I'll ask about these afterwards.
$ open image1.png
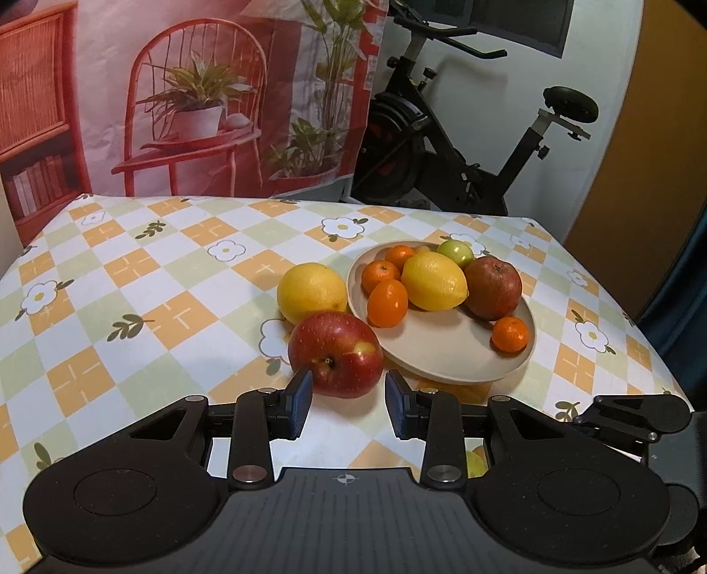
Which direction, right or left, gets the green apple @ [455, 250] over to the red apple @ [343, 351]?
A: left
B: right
A

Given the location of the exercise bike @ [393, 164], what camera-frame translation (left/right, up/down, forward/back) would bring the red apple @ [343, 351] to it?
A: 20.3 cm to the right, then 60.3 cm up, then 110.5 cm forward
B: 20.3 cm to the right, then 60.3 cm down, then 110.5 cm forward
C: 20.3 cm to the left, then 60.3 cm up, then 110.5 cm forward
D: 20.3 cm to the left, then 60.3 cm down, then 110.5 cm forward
A

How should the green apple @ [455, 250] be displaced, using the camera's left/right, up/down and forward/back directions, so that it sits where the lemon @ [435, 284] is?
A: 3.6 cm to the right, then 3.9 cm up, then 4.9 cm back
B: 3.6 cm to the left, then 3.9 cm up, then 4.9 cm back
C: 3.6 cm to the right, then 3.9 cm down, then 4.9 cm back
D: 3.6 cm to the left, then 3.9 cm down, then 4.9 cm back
D

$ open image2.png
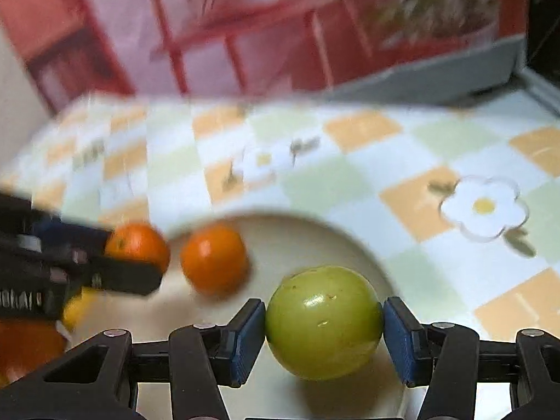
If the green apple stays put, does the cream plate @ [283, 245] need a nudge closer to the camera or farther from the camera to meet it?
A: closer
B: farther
A

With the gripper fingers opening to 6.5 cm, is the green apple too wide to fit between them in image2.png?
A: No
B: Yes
A

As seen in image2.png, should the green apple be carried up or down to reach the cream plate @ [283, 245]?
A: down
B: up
B

